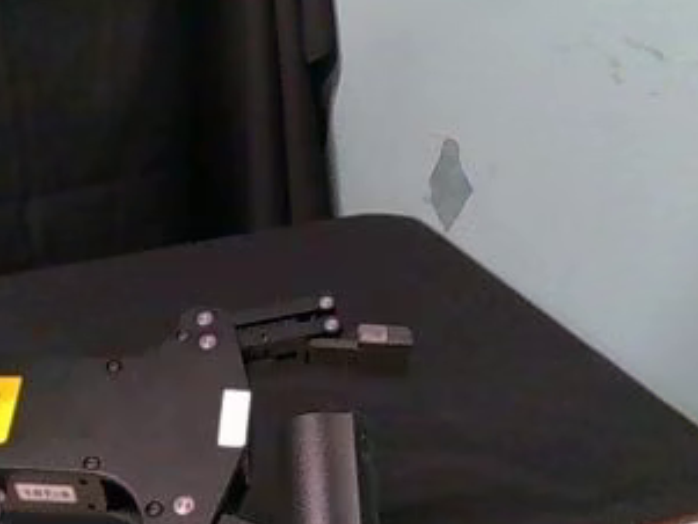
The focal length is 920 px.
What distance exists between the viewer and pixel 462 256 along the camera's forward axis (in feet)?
2.38

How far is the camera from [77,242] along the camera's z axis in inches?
35.01

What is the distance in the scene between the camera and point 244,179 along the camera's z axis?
3.021 feet

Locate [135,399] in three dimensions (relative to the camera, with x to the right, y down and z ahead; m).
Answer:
(-0.066, 0.043, 0.277)

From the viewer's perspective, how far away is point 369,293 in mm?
667

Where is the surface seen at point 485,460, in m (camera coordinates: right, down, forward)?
(0.070, 0.103, 0.475)

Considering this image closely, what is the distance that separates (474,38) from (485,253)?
0.527ft

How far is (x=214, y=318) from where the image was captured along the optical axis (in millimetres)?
302

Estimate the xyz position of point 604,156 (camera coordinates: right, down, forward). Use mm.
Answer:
(151, -63, 558)

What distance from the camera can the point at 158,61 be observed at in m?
0.88

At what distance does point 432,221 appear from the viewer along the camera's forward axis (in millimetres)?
785

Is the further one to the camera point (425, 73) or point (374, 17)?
point (374, 17)

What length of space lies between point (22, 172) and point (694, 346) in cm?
61.0

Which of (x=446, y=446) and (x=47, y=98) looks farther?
(x=47, y=98)

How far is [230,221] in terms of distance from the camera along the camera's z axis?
3.137 feet

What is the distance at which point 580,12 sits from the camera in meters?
0.55

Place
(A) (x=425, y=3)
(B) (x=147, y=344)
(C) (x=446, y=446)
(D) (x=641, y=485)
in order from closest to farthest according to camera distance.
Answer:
(D) (x=641, y=485) → (C) (x=446, y=446) → (B) (x=147, y=344) → (A) (x=425, y=3)

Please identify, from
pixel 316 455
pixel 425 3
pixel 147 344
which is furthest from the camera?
pixel 425 3

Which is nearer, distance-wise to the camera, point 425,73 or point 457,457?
point 457,457

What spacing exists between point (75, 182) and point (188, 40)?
17.6cm

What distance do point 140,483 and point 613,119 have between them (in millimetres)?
386

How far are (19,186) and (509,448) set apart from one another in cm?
56.0

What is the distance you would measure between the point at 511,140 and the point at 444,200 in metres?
0.12
